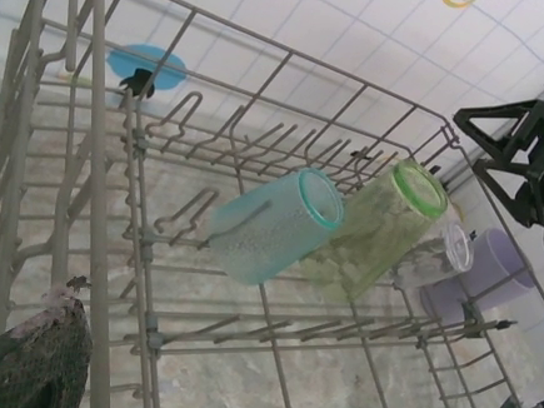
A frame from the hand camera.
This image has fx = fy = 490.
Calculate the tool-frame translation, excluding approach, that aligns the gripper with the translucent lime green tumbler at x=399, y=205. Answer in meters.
Shift 0.066 meters right and 0.158 meters down.
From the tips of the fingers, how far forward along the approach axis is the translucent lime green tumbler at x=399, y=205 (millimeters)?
Close to 282 millimeters.
